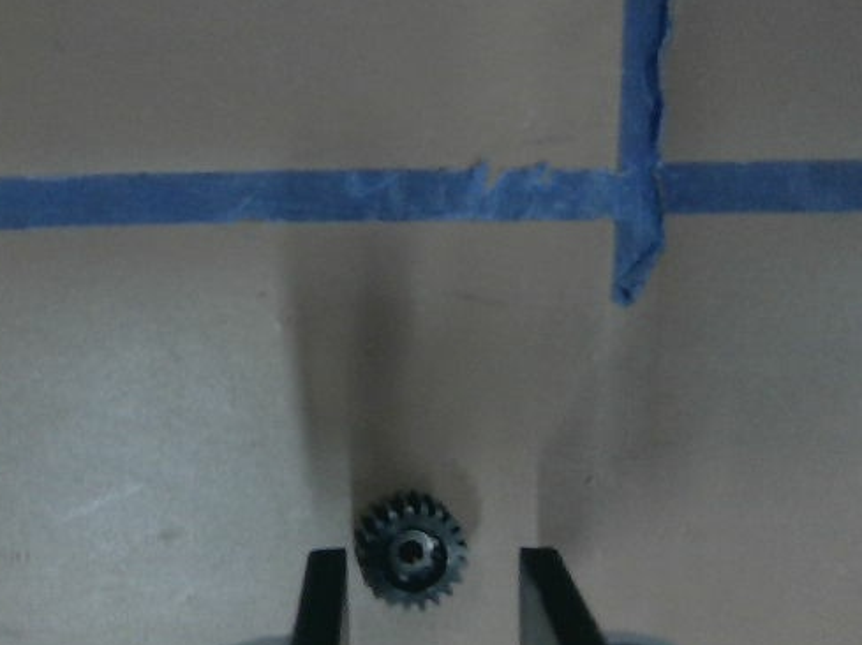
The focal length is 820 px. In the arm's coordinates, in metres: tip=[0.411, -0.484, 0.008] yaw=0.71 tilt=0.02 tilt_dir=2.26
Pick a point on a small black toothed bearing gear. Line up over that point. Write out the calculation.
Small black toothed bearing gear: at (409, 540)
Going straight down, the gripper lands at: (429, 580)
Gap right in the image: about -0.004 m
Gap up in the image: about 0.009 m
Image right, in the arm's axes = (cos(yaw), sin(yaw)) = (cos(0.71), sin(0.71)) = (0.758, 0.652)
Image up, in the arm's axes = (-sin(yaw), cos(yaw)) = (-0.652, 0.758)
Move = gap right * image right + gap up * image up = -0.004 * (0.758, 0.652) + 0.009 * (-0.652, 0.758) = (-0.009, 0.004) m
New position = tip + move = (0.411, -0.484) + (-0.009, 0.004) = (0.402, -0.480) m
Length of the move = sqrt((-0.009)^2 + 0.004^2) = 0.010 m
Lined up before moving (within 0.02 m)? 0.010 < 0.02, so yes
